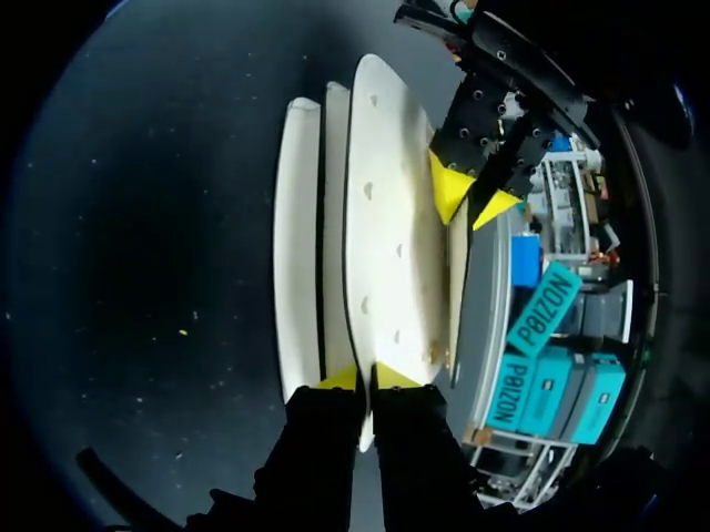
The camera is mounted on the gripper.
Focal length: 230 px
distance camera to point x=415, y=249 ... 0.136 m.
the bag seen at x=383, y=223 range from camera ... 0.107 m.
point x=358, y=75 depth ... 0.083 m.
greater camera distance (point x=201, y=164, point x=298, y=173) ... Point x=298, y=173.
